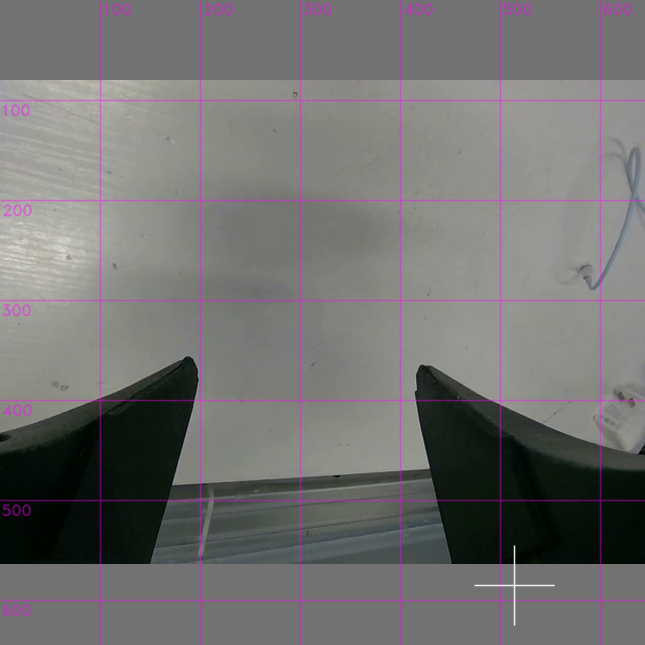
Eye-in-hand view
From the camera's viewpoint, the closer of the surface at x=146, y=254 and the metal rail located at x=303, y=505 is the surface at x=146, y=254.
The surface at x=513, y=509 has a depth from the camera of 7.3 cm.
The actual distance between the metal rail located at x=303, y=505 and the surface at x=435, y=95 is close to 34.0 cm.
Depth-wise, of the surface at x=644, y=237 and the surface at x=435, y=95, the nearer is the surface at x=435, y=95.
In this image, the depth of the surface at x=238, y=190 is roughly 23.4 cm.
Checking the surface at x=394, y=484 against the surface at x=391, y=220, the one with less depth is the surface at x=391, y=220.
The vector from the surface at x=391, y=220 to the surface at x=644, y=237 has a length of 28.7 cm.
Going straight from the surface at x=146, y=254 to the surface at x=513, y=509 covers 22.3 cm.
